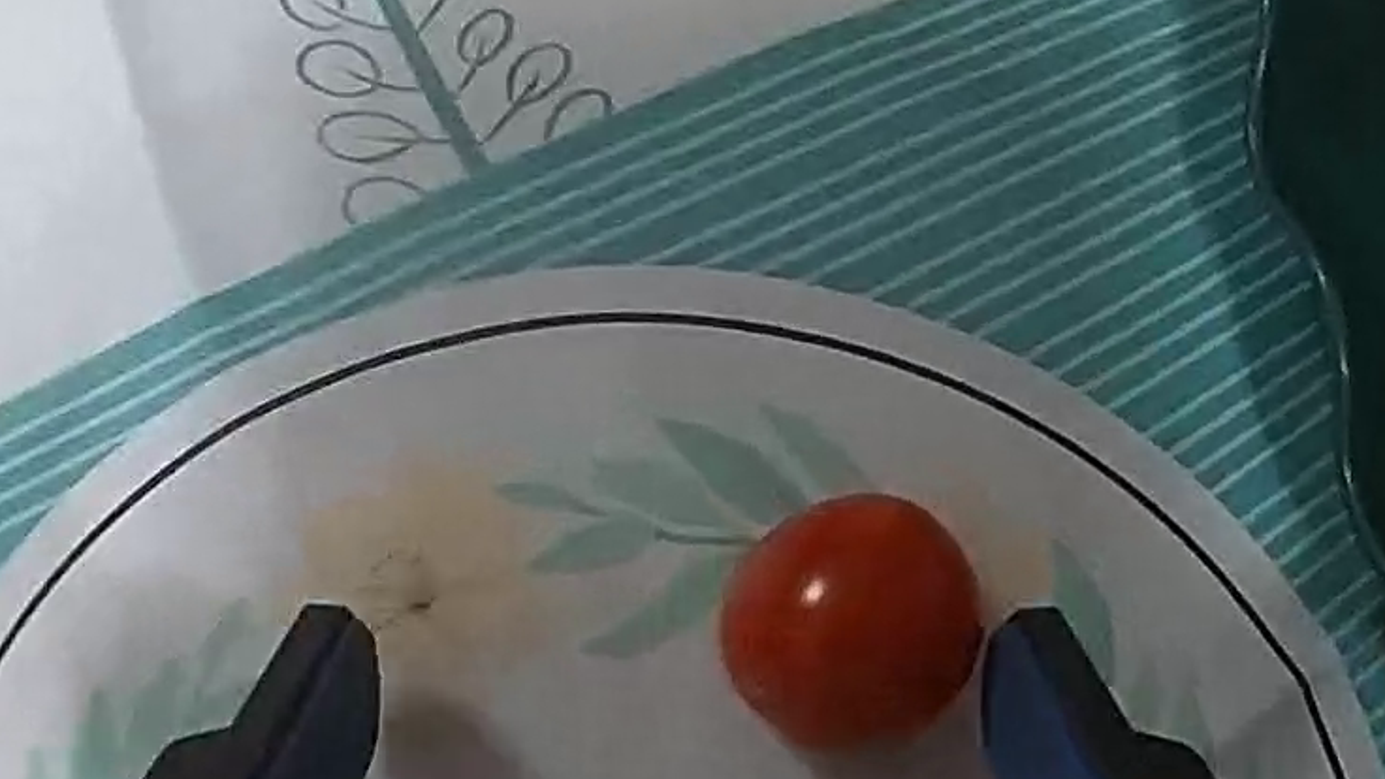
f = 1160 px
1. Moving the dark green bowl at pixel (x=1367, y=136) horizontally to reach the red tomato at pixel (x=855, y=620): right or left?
Left
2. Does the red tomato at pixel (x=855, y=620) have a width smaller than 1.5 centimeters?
No
